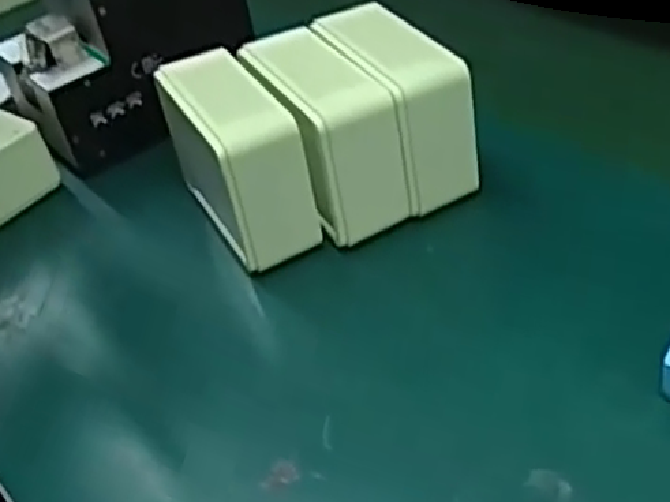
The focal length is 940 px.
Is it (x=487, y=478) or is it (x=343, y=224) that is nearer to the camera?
(x=487, y=478)

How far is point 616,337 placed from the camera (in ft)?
1.73

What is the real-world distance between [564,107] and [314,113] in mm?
276

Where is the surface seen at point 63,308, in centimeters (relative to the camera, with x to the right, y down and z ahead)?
(-19.3, 4.1, 68.1)

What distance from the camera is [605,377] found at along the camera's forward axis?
510 millimetres

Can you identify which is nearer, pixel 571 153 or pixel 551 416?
pixel 551 416

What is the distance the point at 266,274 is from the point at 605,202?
233 mm

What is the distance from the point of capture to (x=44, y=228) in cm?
76.0

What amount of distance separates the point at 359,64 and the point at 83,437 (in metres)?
0.31

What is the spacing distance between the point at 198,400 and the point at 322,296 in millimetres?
105

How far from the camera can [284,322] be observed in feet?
2.05

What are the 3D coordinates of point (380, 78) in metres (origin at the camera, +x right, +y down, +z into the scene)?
(0.029, -0.111, 0.605)

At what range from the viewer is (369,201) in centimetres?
62.3

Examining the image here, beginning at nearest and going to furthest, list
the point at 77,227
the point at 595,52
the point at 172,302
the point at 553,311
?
the point at 553,311
the point at 172,302
the point at 77,227
the point at 595,52

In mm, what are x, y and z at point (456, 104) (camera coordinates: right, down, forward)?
(78, -95, 608)

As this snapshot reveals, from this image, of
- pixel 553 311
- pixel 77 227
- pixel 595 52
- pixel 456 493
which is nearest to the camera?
pixel 456 493

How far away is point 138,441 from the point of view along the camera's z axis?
622mm

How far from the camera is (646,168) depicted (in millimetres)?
660

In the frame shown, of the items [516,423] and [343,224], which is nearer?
[516,423]

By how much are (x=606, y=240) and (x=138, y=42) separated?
0.40m

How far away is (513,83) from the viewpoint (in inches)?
32.16

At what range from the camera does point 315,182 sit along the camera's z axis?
2.014ft

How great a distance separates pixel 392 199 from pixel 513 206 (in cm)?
8.6
